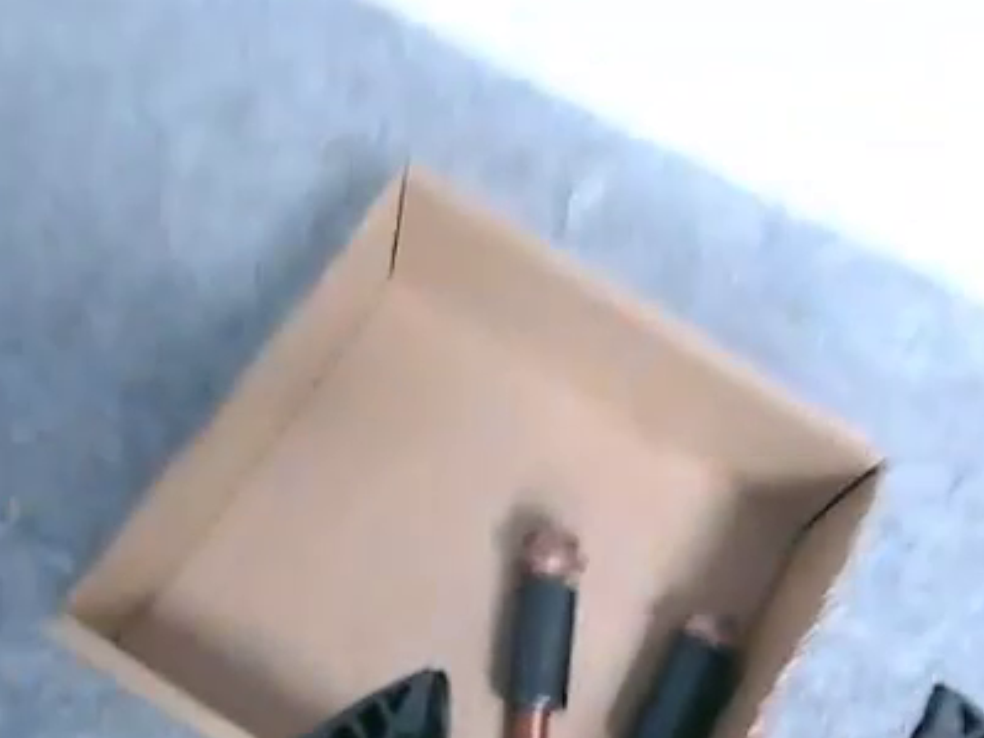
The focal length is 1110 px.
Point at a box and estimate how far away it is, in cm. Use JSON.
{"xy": [341, 485], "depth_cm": 31.8}
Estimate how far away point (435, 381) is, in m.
0.334
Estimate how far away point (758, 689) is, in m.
0.280
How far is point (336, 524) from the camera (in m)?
0.314
